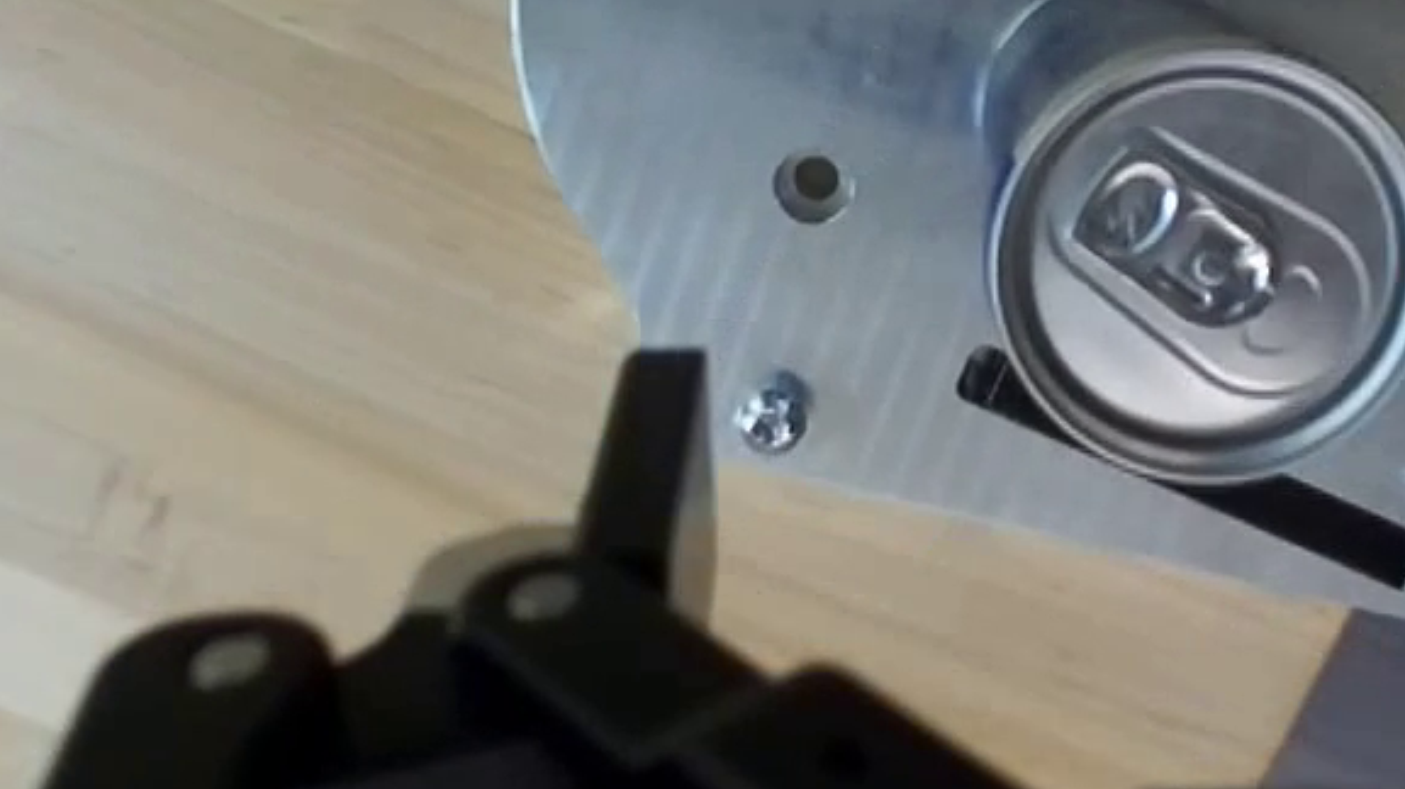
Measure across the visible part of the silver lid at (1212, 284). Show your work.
Actual size: about 8.2 cm
Edge pixels: (1212, 47), (1212, 478)
Size in the image = 478 - 47 = 431 px
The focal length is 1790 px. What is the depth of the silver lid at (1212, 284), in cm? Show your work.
Distance = focal length * actual size / size in the image = 1790 * 8.2 / 431 = 34.1 cm
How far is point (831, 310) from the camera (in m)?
0.348
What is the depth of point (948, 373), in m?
0.350
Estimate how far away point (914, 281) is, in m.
0.346
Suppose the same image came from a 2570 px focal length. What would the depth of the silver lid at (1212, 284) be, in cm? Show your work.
Distance = focal length * actual size / size in the image = 2570 * 8.2 / 431 = 48.9 cm
